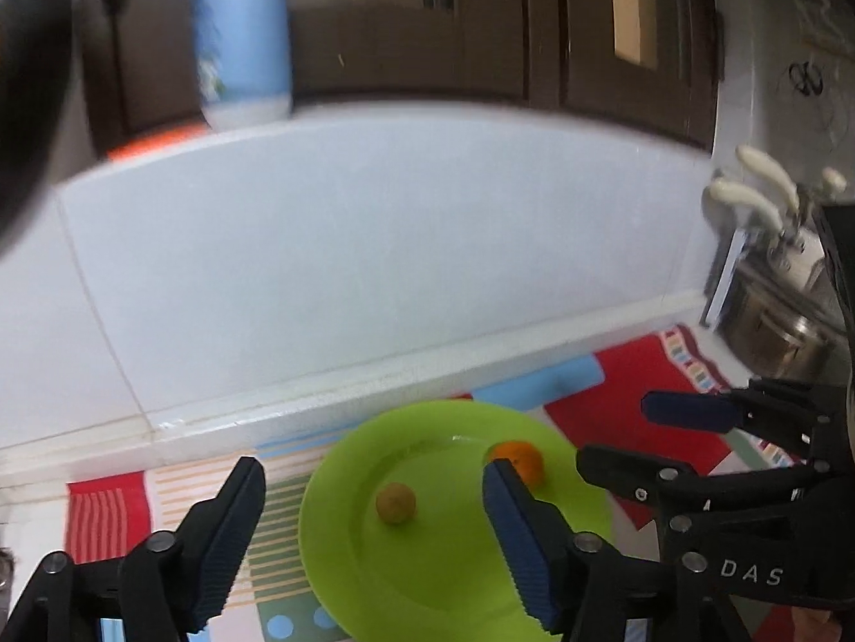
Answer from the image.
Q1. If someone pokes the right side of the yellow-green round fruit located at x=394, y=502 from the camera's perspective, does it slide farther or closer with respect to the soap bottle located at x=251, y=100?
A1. closer

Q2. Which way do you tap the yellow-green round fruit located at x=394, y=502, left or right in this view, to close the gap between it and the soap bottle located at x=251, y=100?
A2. left

